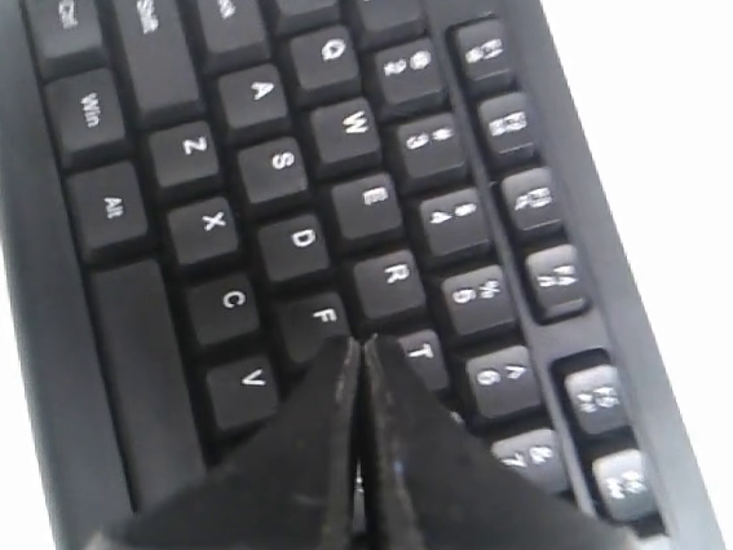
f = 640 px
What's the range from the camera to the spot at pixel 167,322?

14.5 cm

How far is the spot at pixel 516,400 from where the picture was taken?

14.6 cm

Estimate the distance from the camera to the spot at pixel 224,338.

14.5 cm

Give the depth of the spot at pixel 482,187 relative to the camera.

15.3 cm

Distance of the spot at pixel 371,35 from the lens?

15.4 cm

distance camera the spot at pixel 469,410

14.7 cm

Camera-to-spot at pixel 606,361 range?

15.0 cm

